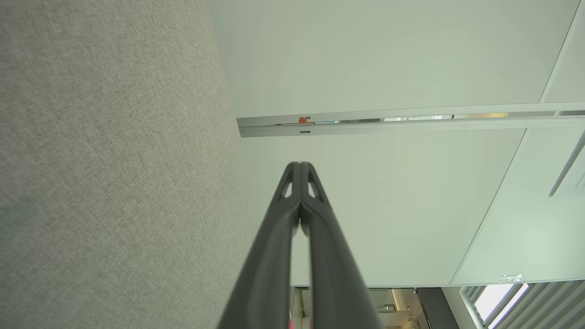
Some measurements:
* **real distance the surface at <199, 279> to the surface at <58, 32>:** 0.263 m
* **the surface at <105, 173> to the surface at <532, 266> straight line:** 1.702 m
* **closest to lens, the surface at <58, 32> or the surface at <105, 173>:** the surface at <58, 32>
* **nearest pick (the surface at <532, 266>, the surface at <199, 279>):** the surface at <199, 279>
